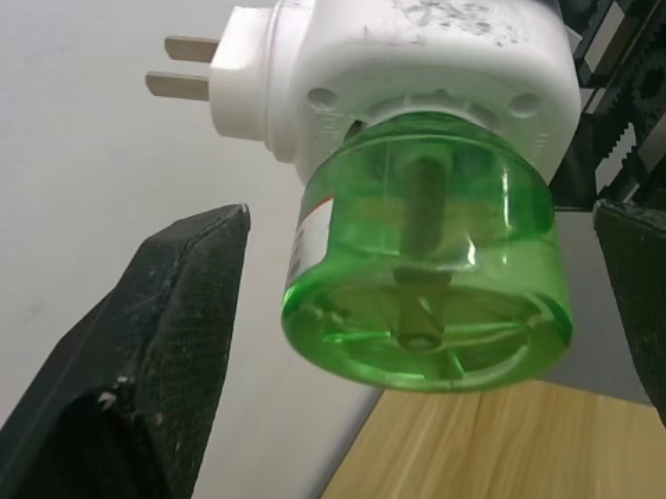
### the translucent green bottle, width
approx. 1.6 in

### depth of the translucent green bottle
approx. 3.0 in

